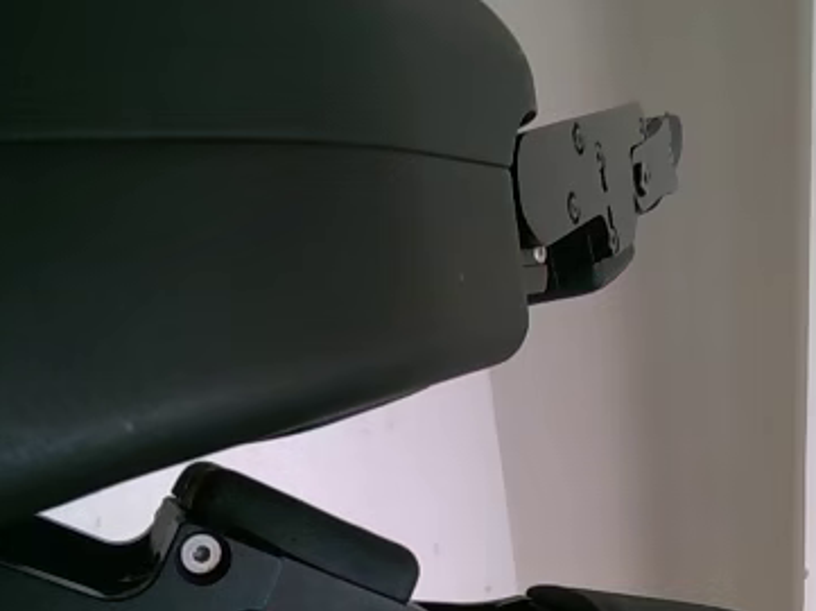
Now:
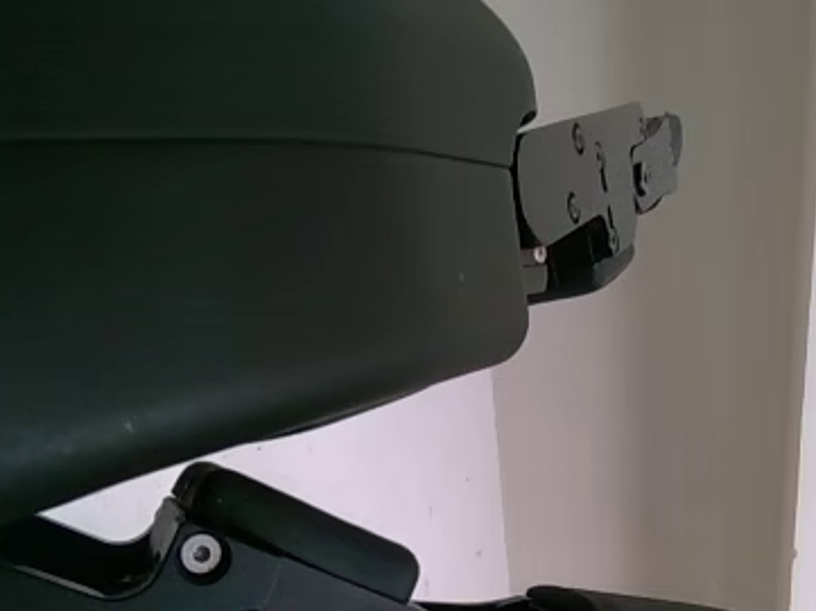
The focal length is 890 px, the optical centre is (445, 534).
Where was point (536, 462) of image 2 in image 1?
[543, 494]
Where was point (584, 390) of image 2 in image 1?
[587, 421]
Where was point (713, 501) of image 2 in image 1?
[721, 525]
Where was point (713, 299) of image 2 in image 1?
[711, 327]
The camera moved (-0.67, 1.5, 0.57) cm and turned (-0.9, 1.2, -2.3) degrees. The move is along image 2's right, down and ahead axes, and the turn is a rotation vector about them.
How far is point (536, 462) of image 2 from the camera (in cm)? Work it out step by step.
Same point in image 1: (543, 494)
Lens distortion: small
Without the rotation = (543, 494) rotated by (0.9, -1.2, 2.3) degrees = (526, 484)
Shift in y = 484 - 462 = 22 px
Pixels from centre = 484 - 534 = -50 px
Depth = (focal length * move down - pixels from centre * move ahead) / shift = (890 * 1.5 - (-50) * 0.57) / 22 = (1335 - (-28.5)) / 22 = 1363.5 / 22 = 62.0 cm
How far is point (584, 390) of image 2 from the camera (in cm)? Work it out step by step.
Same point in image 1: (587, 421)
Lens distortion: small
Without the rotation = (587, 421) rotated by (0.9, -1.2, 2.3) degrees = (573, 413)
Shift in y = 413 - 390 = 23 px
Pixels from centre = 413 - 534 = -121 px
Depth = (focal length * move down - pixels from centre * move ahead) / shift = (890 * 1.5 - (-121) * 0.57) / 23 = (1335 - (-68.97)) / 23 = 1403.97 / 23 = 61.0 cm
